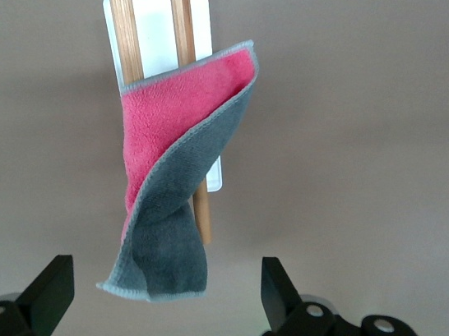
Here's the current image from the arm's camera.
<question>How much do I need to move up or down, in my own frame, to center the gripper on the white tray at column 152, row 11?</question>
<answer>182mm up</answer>
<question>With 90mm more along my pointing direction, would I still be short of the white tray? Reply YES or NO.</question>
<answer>YES</answer>
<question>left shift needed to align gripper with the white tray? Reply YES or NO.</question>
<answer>YES</answer>
